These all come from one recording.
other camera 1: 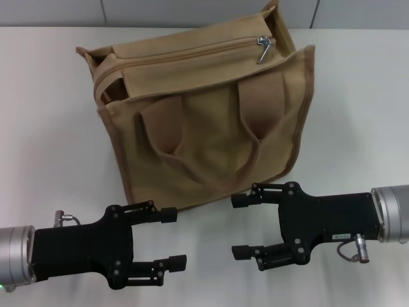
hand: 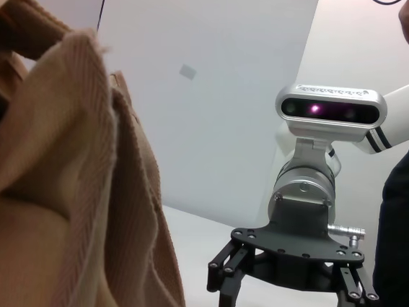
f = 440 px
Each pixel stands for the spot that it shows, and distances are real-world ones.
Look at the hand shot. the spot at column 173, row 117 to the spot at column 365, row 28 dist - 31.1in
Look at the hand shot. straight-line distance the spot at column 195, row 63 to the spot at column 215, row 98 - 3.5in
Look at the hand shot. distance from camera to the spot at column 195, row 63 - 38.3in
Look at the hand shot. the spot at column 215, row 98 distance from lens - 38.3in
